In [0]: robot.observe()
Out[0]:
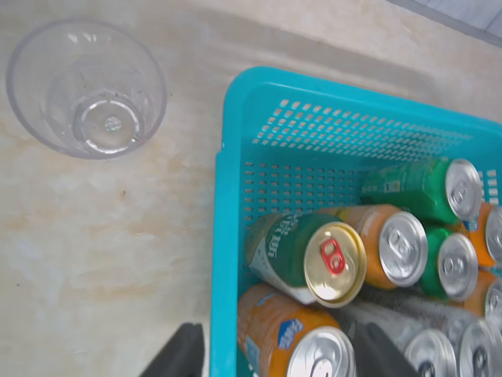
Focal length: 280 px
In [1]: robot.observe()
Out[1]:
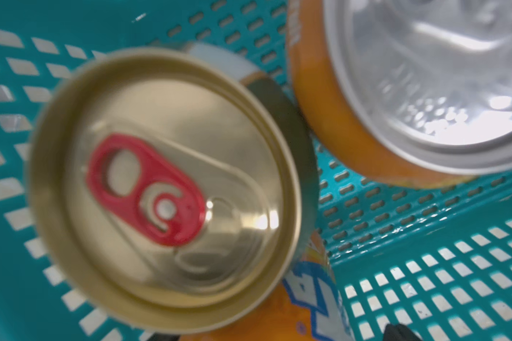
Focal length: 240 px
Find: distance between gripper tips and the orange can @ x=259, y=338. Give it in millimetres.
35

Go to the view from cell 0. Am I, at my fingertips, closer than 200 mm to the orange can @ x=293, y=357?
yes

